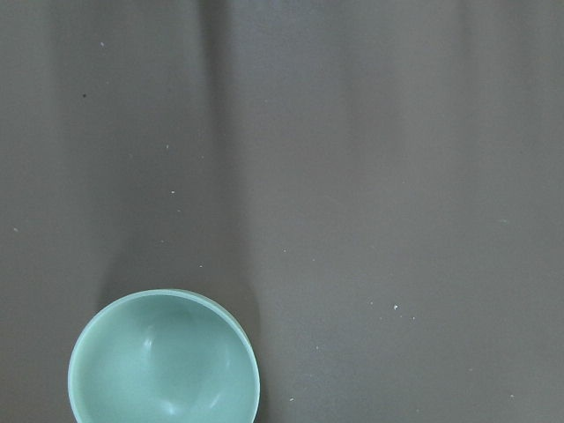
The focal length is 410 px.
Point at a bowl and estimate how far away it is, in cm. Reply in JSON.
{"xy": [163, 356], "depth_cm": 33.7}
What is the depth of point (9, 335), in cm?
34.0
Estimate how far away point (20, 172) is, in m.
0.33
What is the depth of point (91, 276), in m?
0.34
